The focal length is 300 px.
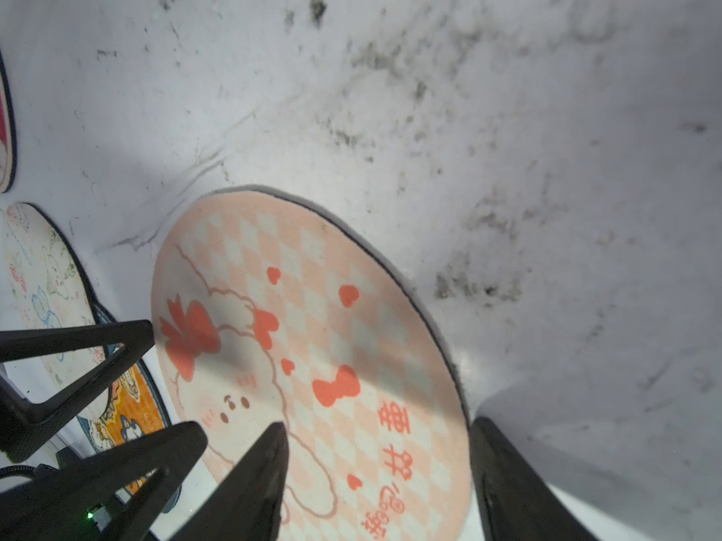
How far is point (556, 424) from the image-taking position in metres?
0.083

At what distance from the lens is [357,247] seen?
10.1 centimetres

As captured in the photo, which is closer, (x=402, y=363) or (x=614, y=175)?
(x=614, y=175)

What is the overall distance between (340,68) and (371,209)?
39 mm

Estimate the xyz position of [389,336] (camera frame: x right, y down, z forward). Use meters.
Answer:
(0.010, 0.021, 0.104)

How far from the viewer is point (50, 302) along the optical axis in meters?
0.257

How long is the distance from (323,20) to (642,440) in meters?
0.135

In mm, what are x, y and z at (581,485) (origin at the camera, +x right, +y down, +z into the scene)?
(63, 57, 84)

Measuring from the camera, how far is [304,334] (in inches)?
4.89

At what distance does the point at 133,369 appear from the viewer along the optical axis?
0.699 feet

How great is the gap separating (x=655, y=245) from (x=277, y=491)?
11.2 cm

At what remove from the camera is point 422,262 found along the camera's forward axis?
91mm

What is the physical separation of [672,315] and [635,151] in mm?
35

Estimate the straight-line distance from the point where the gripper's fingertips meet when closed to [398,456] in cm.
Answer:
2.7

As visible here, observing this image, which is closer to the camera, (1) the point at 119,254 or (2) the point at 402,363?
(2) the point at 402,363

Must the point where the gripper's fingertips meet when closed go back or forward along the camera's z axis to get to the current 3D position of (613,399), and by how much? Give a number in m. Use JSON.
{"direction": "back", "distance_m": 0.022}

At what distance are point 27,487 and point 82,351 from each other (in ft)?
0.652

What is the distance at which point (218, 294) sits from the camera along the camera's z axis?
147mm

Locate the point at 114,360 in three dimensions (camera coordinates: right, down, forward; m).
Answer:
(-0.136, 0.047, 0.177)

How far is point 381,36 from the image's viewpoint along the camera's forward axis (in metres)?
0.080

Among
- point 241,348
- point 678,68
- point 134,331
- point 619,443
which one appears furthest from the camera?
point 134,331

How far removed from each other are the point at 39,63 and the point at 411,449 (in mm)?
263

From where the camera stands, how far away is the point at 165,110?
13.2 cm

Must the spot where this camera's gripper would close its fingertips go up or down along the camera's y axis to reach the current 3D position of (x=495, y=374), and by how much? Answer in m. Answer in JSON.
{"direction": "up", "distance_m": 0.020}

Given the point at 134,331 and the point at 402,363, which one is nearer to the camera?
the point at 402,363

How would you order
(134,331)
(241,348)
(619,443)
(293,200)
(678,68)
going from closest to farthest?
1. (678,68)
2. (619,443)
3. (293,200)
4. (241,348)
5. (134,331)

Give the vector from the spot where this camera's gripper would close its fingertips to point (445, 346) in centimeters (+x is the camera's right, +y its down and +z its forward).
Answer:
(2.1, -2.7, -0.2)
